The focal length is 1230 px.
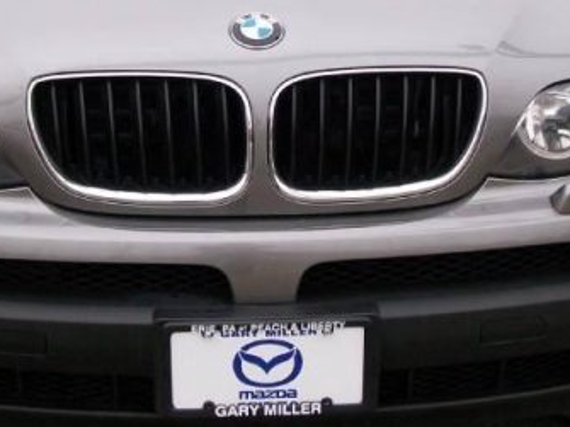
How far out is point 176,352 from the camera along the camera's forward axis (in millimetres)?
2138

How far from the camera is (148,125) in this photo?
2155 millimetres

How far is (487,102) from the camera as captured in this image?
2.21 meters

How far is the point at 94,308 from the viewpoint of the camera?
2.12 metres

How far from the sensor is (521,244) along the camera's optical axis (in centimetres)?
219

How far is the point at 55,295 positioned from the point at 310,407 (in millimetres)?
491

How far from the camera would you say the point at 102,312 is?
2121 mm

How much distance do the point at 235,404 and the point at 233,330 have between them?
0.49 ft

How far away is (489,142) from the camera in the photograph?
7.29 feet

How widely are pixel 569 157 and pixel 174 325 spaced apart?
78 cm

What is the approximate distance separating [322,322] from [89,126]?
530 millimetres

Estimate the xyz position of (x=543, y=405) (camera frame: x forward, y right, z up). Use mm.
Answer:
(2350, 479, -354)

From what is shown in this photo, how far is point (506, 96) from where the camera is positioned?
7.28 ft

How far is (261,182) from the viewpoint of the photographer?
2.16m

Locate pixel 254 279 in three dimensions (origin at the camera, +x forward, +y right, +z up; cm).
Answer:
(214, -5, -11)

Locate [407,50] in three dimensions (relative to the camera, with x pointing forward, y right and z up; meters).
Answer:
(2.20, 0.22, 0.29)

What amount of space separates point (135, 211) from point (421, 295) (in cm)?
52

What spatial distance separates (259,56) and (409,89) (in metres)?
0.27
